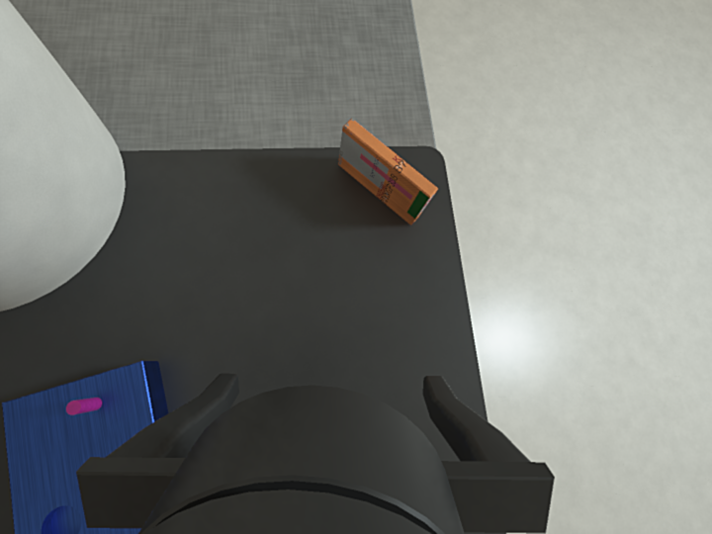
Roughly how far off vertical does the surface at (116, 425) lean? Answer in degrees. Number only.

90

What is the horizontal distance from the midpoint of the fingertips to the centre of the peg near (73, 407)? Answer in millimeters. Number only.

128

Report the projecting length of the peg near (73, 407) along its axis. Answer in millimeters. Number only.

19

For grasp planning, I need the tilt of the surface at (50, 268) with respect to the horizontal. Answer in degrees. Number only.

86

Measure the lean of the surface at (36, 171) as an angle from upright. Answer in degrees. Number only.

2

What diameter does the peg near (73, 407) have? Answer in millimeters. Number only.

7

